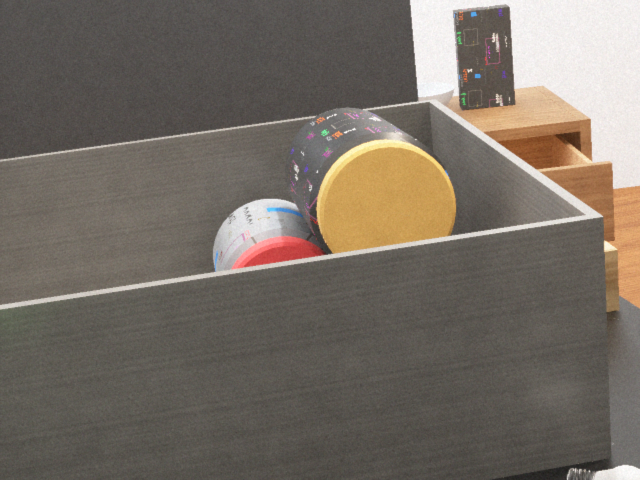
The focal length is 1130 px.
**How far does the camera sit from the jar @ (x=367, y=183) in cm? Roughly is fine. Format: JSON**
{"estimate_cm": 59}

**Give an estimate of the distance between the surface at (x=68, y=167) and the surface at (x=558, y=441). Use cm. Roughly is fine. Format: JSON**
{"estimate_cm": 38}

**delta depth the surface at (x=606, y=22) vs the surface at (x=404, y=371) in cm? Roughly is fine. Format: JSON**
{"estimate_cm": 314}

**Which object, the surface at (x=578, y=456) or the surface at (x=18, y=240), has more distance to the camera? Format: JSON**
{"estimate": "surface at (x=18, y=240)"}

